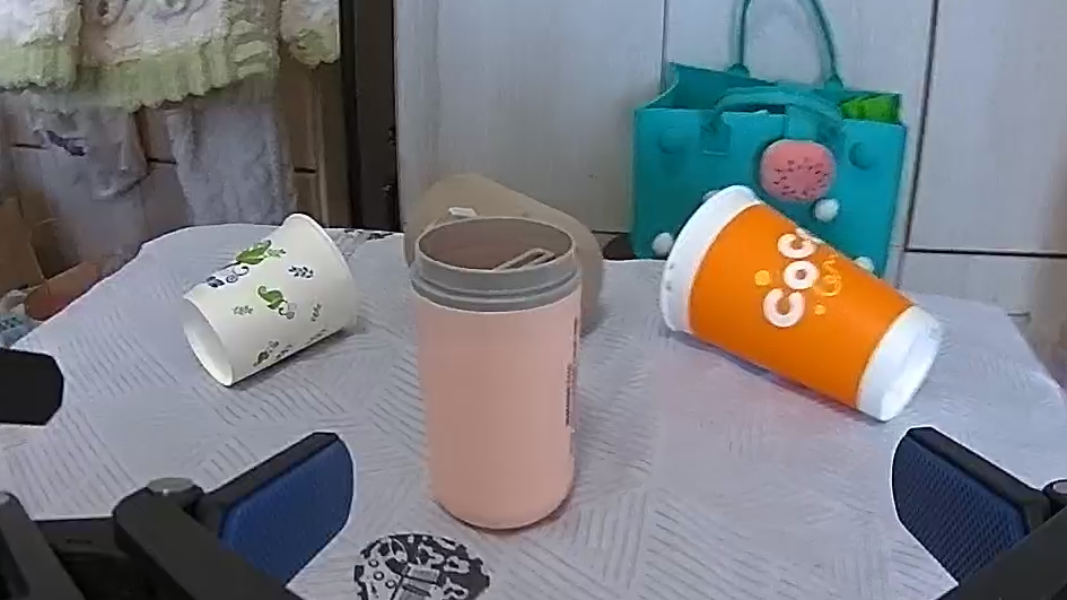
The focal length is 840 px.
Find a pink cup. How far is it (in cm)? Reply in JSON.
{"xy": [499, 371], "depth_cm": 29.0}
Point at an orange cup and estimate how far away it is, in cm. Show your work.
Position in the image: (798, 314)
Opposite edges: (678, 238), (915, 394)
Size in the image = sqrt((915 - 678)^2 + (394 - 238)^2) = 284 px
Real size ≈ 15.1 cm
Distance from the camera = focal length * real size / size in the image = 840 * 15.1 / 284 = 44.7 cm
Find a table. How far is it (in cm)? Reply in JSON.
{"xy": [748, 484], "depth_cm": 36.0}
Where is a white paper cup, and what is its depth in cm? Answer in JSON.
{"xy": [270, 300], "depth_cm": 40.1}
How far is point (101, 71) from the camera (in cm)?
72.9
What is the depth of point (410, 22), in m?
1.06
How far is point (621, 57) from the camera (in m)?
1.06
